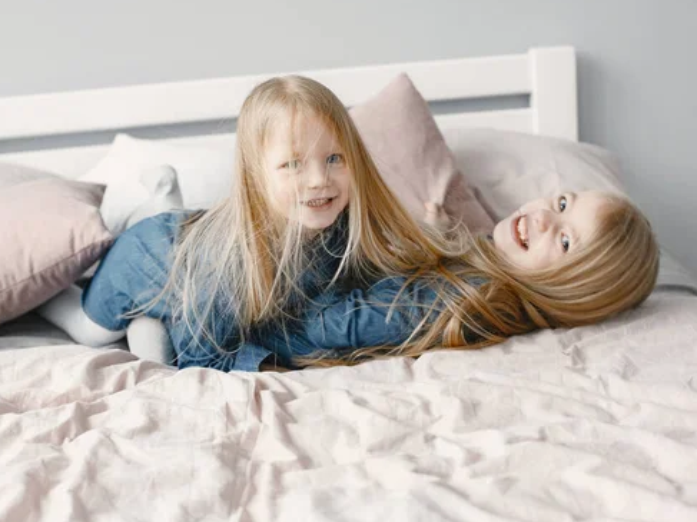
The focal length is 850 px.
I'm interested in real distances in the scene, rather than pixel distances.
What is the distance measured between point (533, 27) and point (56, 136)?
123cm

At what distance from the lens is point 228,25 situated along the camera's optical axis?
6.94 ft

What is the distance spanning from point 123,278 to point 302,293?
0.33 meters

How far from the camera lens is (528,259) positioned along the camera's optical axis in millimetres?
1420

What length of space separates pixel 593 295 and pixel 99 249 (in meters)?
0.83

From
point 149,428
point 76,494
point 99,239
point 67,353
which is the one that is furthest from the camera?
point 99,239

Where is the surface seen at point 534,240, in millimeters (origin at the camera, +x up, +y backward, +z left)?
(34, -1434, -313)

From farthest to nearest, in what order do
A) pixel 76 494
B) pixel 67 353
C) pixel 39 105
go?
pixel 39 105
pixel 67 353
pixel 76 494

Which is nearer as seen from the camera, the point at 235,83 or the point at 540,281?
the point at 540,281

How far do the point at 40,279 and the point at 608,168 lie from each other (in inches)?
50.0

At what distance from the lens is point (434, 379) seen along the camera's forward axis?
116 centimetres

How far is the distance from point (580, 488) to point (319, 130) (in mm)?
687

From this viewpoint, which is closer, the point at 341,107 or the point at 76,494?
the point at 76,494

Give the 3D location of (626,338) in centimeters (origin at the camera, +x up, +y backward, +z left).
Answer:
(-12, -130, -42)

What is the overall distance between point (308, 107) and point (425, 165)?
0.51 meters

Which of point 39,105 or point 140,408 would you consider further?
point 39,105

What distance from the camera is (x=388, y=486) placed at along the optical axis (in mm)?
839

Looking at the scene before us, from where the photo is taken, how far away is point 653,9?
2195 mm

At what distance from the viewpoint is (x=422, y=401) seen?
3.43 feet

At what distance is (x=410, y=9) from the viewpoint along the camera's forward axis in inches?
84.7

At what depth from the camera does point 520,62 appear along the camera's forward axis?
213cm

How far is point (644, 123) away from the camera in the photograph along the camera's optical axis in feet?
7.36

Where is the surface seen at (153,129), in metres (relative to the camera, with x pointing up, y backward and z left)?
(0.33, -2.12, 0.48)
